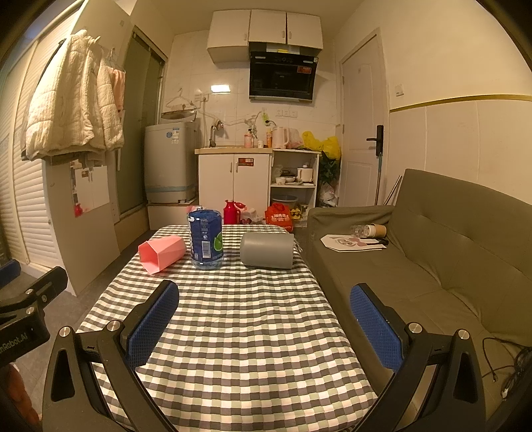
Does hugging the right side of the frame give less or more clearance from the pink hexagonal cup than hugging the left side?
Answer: more
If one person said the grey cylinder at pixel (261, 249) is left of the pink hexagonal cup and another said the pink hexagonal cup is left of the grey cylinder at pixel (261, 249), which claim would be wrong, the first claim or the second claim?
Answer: the first claim
